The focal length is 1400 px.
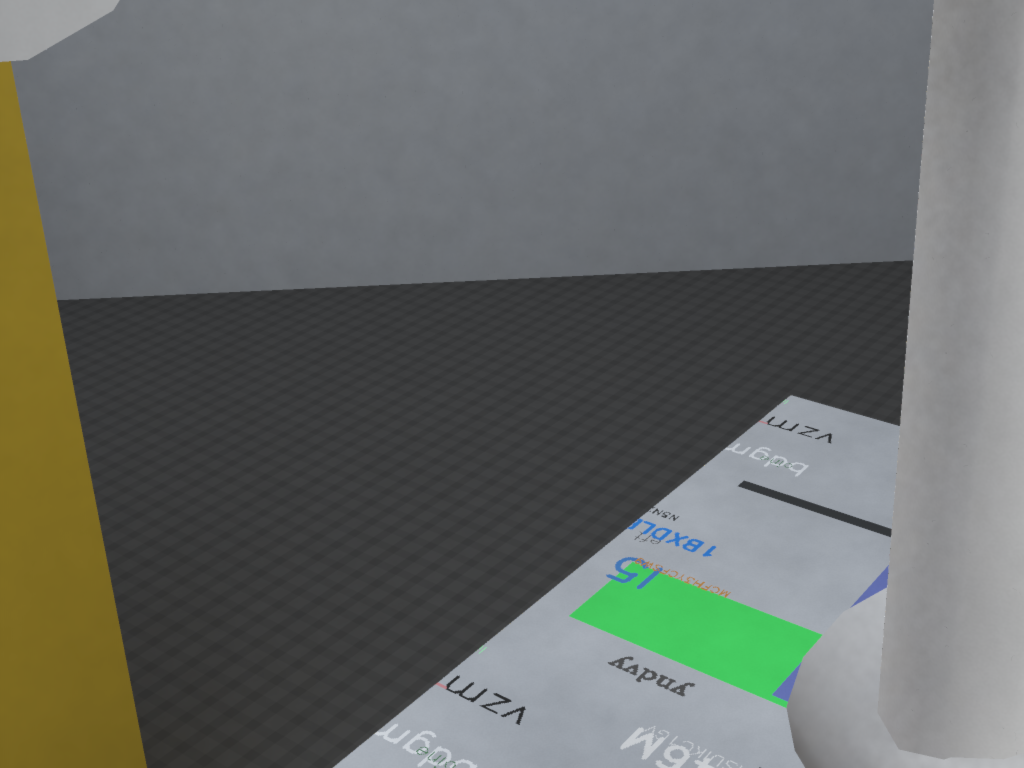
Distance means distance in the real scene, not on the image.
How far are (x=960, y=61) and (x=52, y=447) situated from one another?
1113 mm

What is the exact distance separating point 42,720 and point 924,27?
235.0 centimetres

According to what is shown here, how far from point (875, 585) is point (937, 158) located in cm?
49.2

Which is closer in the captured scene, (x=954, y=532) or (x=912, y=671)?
(x=954, y=532)

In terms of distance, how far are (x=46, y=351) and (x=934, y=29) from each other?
3.499 ft

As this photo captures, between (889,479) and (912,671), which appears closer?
(912,671)

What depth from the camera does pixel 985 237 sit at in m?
0.29

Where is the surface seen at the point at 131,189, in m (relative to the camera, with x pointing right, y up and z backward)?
(-0.825, 0.422, -3.036)

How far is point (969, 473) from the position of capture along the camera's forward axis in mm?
319

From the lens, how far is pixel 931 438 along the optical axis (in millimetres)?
325

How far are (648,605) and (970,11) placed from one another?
19.86 inches

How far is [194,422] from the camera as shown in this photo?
2.60 metres

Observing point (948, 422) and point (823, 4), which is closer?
point (948, 422)

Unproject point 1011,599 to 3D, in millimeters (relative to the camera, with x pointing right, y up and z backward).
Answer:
(117, -50, -327)

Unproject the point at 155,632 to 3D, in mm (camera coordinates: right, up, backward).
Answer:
(-516, -360, -2029)

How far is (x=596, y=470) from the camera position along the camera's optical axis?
2.40 metres

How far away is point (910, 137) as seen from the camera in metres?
3.07

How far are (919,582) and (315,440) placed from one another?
2231 mm

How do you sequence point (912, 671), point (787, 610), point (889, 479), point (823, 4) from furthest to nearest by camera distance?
point (823, 4)
point (889, 479)
point (787, 610)
point (912, 671)

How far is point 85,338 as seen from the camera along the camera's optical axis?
295.4cm

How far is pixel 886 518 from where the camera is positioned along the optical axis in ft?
2.67

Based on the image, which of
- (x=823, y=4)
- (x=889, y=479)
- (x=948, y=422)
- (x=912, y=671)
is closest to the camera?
(x=948, y=422)

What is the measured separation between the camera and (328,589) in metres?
2.11
